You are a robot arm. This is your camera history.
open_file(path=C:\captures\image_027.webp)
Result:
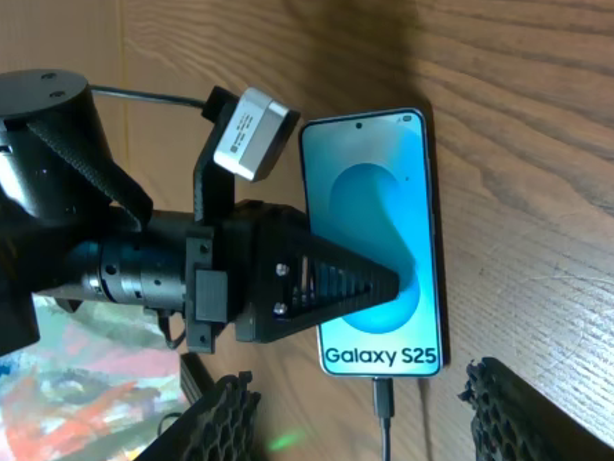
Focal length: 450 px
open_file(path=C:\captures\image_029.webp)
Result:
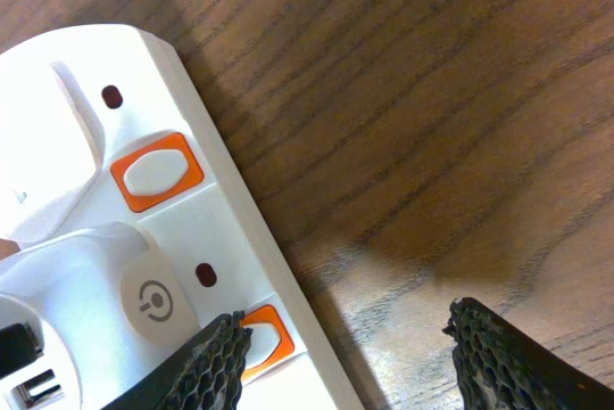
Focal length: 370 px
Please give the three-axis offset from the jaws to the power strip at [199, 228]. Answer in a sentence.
The hand-frame displacement from the fingertips to the power strip at [199, 228] is 3.6 cm to the left, 2.3 cm up and 1.6 cm forward.
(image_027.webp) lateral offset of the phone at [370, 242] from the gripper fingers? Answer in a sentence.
Taken left-right from the claw, the phone at [370, 242] is located 1.3 cm to the right.
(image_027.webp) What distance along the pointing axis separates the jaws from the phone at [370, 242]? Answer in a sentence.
Moving straight along its axis, the tool tip reaches the level of the phone at [370, 242] after 14.9 cm.
